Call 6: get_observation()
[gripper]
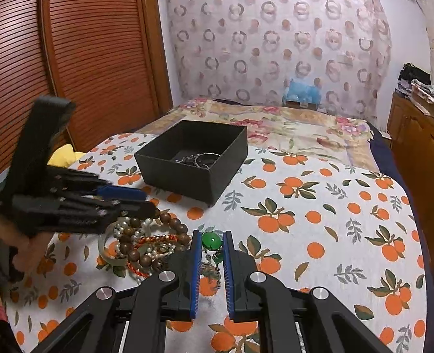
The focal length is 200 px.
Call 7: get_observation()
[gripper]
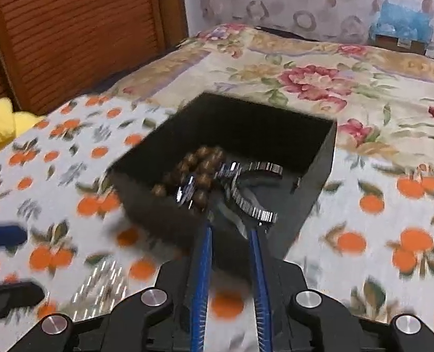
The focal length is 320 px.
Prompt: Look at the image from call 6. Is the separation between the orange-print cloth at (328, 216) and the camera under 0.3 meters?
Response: Yes.

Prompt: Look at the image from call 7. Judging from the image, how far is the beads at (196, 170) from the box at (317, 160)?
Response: 0.100 meters.

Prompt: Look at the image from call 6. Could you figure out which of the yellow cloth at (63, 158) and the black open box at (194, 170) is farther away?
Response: The yellow cloth.

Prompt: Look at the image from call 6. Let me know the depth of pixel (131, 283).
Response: 0.177 meters.

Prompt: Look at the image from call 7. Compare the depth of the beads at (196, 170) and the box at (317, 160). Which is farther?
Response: The beads.

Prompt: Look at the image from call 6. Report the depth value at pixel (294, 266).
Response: 0.180 meters.

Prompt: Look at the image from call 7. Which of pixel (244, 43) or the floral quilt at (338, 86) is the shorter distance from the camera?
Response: The floral quilt at (338, 86).

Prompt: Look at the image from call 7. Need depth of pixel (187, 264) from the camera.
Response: 0.100 meters.

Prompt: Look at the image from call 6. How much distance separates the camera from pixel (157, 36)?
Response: 1.766 meters.

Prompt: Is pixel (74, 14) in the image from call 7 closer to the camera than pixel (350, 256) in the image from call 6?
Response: No.

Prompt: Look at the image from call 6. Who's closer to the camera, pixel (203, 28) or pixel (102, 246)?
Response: Pixel (102, 246).

